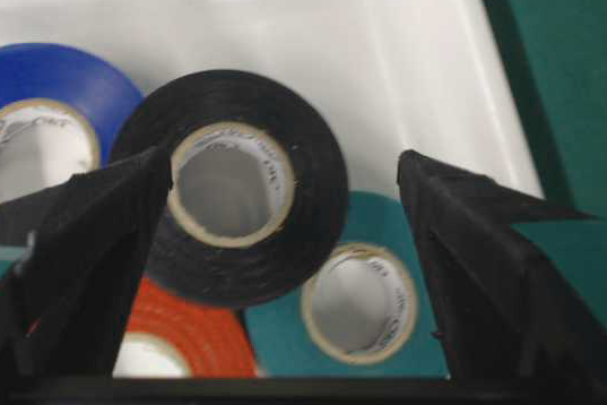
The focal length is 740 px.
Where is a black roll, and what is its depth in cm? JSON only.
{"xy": [234, 191], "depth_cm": 24.9}
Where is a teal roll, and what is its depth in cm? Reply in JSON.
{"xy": [364, 299], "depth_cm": 24.5}
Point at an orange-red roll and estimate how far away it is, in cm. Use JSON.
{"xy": [188, 337], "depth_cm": 21.5}
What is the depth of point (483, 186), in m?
0.12
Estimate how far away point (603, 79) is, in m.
0.29
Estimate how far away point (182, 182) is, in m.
0.24
